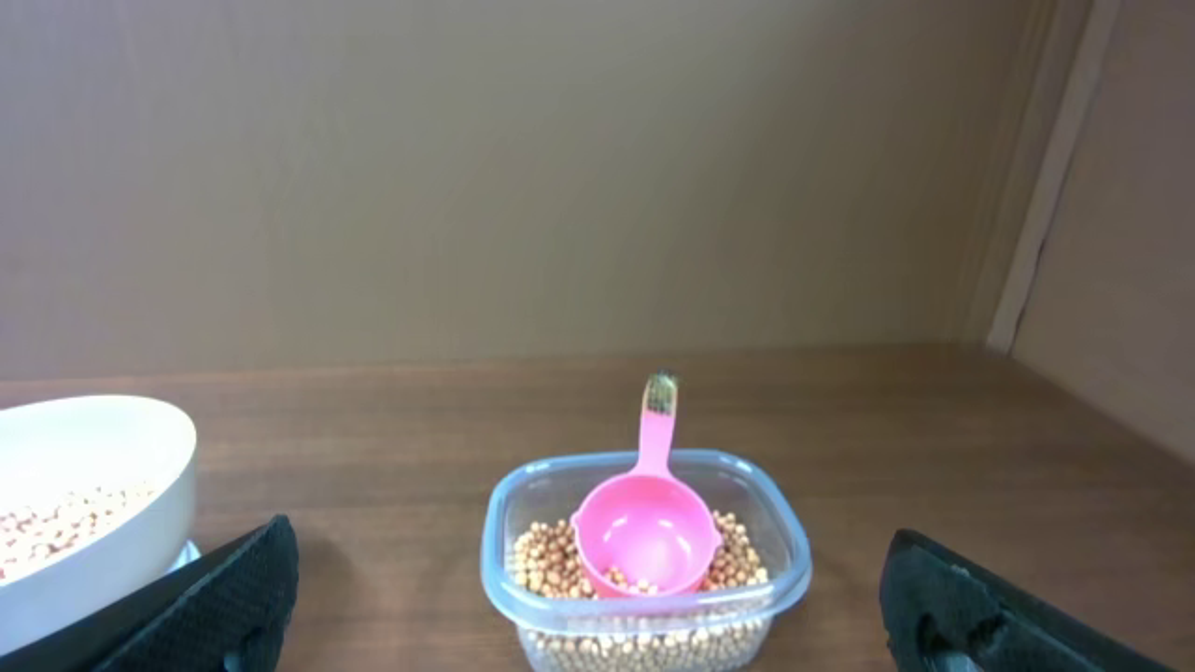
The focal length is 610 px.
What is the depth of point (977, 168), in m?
0.63
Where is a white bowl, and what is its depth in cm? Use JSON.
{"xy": [84, 441], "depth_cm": 36.1}
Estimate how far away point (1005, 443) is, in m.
0.51
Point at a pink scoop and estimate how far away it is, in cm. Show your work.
Pixel: (648, 534)
Endpoints: (577, 536), (691, 491)
Size in pixels = sqrt((691 - 577)**2 + (536 - 491)**2) = 123 px
Physical size ~ 6.8 cm
Distance = focal length * physical size / size in pixels = 610 * 6.8 / 123 = 33.7 cm
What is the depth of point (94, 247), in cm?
56.0
